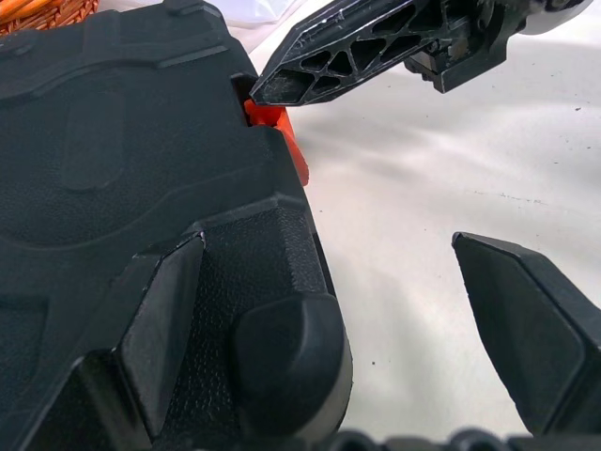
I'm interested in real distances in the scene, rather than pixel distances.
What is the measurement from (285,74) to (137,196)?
0.065 metres

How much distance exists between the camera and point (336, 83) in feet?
0.438

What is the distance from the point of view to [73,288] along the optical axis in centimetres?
10.1

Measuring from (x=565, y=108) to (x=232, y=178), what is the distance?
0.637 feet

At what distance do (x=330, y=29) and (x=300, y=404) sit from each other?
11.3 centimetres

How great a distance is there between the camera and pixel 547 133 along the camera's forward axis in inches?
7.48

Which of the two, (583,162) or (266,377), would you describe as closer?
(266,377)

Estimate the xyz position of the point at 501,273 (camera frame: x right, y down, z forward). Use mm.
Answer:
(44, 10, 80)

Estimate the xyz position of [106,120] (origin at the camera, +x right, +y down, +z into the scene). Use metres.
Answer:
(-0.074, -0.041, 0.140)

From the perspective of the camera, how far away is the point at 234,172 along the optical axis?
4.62 inches

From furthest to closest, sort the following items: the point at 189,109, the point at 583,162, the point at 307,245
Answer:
the point at 583,162, the point at 189,109, the point at 307,245

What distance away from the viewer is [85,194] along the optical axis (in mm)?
120

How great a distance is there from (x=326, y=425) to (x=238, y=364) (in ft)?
0.083

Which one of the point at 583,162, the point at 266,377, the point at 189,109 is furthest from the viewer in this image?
the point at 583,162

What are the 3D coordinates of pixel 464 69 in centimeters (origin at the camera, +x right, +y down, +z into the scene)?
(6.5, -6.3, 14.4)

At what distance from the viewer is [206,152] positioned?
125 millimetres

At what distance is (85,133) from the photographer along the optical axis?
0.137m

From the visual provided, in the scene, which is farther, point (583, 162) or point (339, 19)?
point (583, 162)

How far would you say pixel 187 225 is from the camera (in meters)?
0.108

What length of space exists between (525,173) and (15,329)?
20.9 cm

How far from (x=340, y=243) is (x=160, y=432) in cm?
10.7

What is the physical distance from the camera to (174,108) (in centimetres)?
14.0

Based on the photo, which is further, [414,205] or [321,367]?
[414,205]
